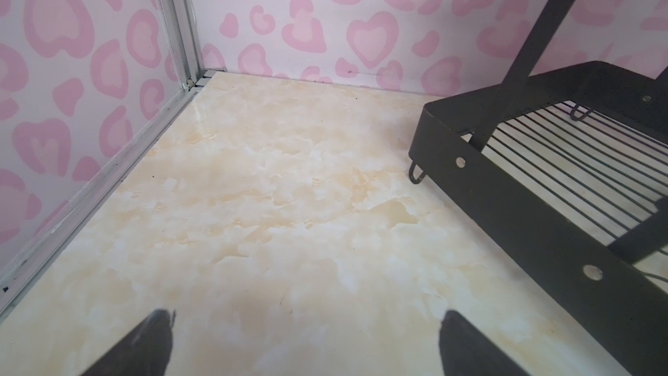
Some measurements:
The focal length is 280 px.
the dish rack at pixel [570, 157] distance along gripper axis ... 21 cm
hand lateral shift for the dish rack at pixel [570, 157] ... right 29 cm
